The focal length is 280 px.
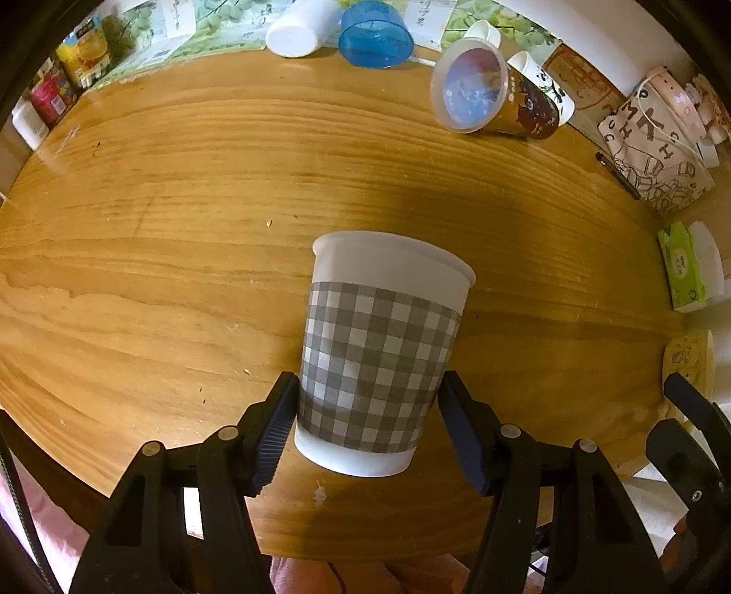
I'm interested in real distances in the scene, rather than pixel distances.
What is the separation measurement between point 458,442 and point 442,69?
274mm

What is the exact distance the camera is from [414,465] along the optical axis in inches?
5.52

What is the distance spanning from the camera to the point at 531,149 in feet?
0.720

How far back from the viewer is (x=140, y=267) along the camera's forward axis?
0.137 metres

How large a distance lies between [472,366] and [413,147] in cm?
16.2

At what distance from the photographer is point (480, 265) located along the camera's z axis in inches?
6.86

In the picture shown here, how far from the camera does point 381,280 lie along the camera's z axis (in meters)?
0.089

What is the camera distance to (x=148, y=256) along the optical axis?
0.139 m

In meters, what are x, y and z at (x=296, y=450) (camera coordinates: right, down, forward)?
(-0.038, 0.077, 0.133)

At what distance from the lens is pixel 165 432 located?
120mm

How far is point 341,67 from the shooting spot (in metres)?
0.204

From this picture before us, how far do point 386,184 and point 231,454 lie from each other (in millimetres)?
173

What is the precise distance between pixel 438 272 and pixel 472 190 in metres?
0.136

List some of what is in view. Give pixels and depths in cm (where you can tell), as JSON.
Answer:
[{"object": "blue cup", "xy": [375, 36]}, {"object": "wooden table", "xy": [182, 228], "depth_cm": 14.7}, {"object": "grey checked sleeve", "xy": [381, 360], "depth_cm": 8.9}, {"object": "white cup", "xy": [297, 32]}, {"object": "printed brown cup", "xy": [497, 95], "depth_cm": 14.7}]

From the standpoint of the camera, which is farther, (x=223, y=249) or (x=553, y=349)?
(x=553, y=349)

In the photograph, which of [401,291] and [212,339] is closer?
[401,291]

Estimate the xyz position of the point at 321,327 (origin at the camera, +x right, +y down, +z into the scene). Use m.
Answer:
(-0.015, 0.008, 0.097)

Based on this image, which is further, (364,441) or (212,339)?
(212,339)
